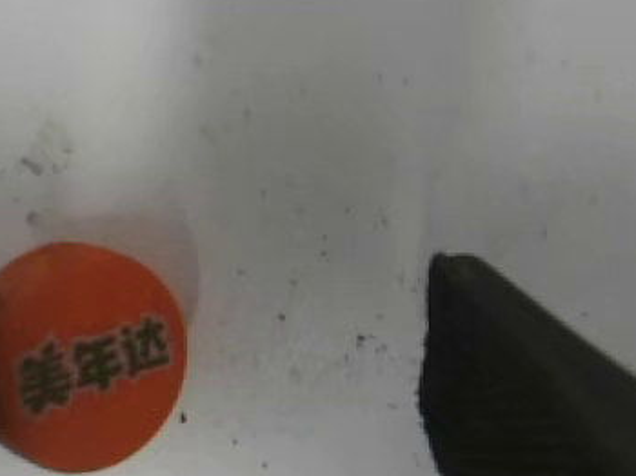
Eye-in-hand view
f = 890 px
Does the orange cap lie on the left-hand or right-hand side of the gripper? Tell me briefly. Answer: The side of the gripper that the orange cap is on is the left.
Camera distance of the orange cap (inches)? Tell me briefly. Answer: From where the picture was taken, the orange cap is about 4.6 inches away.
